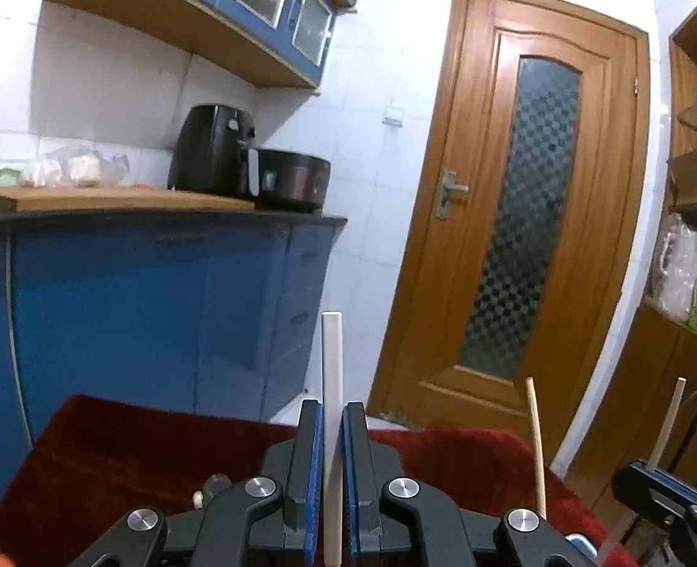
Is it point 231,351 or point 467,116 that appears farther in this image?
point 467,116

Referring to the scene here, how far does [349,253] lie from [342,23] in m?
1.03

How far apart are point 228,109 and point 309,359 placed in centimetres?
107.5

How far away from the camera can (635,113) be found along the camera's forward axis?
1074 mm

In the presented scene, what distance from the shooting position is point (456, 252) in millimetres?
1402

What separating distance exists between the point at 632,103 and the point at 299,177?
135.2 cm

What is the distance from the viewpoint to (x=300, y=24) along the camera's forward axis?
1173 millimetres

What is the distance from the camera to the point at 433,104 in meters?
1.35

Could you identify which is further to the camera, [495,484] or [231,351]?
[231,351]

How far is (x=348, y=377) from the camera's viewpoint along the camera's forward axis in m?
1.61

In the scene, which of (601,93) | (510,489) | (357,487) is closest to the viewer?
(357,487)

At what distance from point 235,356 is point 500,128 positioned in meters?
1.22

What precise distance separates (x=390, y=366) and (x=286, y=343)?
446 mm

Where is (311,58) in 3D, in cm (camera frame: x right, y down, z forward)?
(-13.7, -89.9, 133.1)

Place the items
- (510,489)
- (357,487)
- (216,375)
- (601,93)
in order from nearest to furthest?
(357,487)
(510,489)
(216,375)
(601,93)

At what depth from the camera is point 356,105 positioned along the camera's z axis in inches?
56.70

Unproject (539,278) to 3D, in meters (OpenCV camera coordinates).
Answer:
(0.718, -0.030, 1.317)

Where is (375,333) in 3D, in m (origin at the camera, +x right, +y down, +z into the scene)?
(0.108, 0.202, 1.545)

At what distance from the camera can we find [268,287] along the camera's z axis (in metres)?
1.13

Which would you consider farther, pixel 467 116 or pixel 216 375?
pixel 467 116

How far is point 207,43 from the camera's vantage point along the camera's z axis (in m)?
1.02

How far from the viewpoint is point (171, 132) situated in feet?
3.83

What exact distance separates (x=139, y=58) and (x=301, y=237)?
2.693 feet
